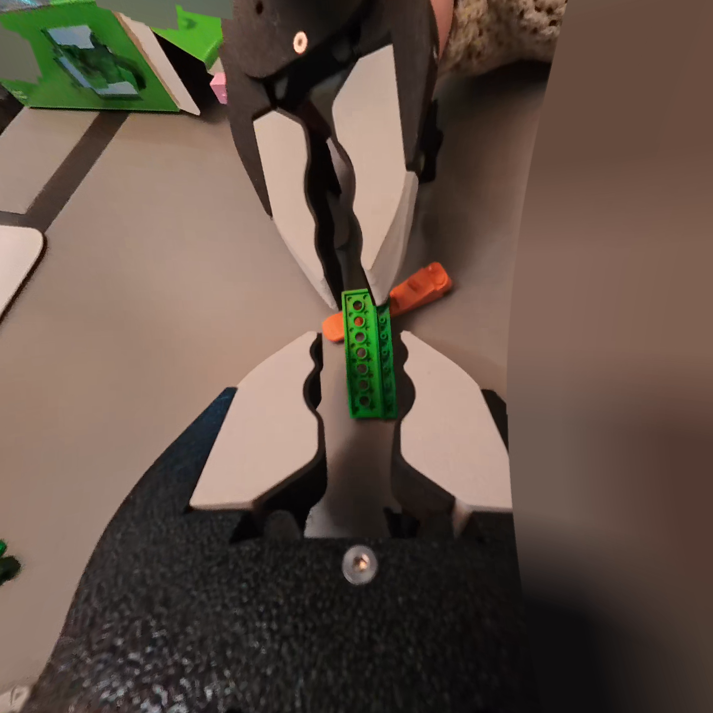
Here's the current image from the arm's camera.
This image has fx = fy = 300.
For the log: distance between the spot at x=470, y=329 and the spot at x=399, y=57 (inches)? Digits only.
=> 4.4
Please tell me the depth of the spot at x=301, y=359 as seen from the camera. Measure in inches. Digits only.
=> 4.2
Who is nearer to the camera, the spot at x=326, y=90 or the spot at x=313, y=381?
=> spot at x=313, y=381
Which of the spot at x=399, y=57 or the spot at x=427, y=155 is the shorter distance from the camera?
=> spot at x=399, y=57
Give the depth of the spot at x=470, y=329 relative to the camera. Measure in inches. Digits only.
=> 6.1
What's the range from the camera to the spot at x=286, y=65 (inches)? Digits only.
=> 4.7
